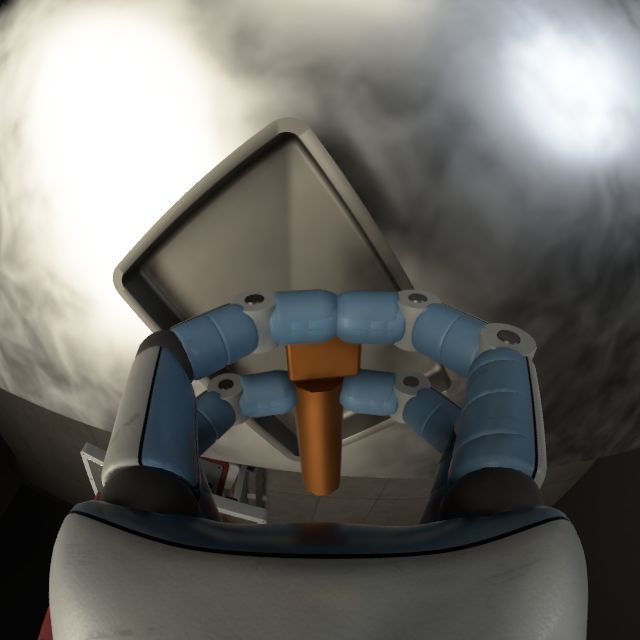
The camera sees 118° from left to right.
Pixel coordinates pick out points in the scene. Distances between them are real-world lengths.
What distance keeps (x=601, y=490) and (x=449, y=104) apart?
3.341 metres

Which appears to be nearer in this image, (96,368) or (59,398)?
(96,368)

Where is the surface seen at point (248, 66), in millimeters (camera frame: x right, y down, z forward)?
(-37, -131, 121)

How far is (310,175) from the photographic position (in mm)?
148

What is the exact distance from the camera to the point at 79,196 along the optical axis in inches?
5.89

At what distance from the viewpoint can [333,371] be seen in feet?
0.396

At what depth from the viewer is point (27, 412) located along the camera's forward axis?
63.74 inches

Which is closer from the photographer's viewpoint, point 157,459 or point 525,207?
point 157,459

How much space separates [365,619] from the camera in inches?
0.76

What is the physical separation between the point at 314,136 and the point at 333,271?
0.076 meters

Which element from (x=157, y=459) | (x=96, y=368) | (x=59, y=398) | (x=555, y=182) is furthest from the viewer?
(x=59, y=398)

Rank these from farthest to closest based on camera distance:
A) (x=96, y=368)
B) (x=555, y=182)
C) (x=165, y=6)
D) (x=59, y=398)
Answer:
(x=59, y=398) > (x=96, y=368) > (x=555, y=182) > (x=165, y=6)

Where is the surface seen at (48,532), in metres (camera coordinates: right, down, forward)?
(-3.324, 2.601, 2.112)

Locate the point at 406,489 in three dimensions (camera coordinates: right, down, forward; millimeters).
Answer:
(568, 1112, 1783)

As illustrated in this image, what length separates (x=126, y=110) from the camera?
0.417 feet

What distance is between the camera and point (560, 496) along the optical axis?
2119 millimetres

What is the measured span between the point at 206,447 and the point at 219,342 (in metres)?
0.046

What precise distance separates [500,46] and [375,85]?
8.4 cm

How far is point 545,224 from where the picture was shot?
0.156m

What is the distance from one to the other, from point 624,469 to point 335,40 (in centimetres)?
324.4

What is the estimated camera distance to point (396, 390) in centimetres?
11.5

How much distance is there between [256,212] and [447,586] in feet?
0.546

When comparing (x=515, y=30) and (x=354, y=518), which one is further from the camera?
(x=354, y=518)
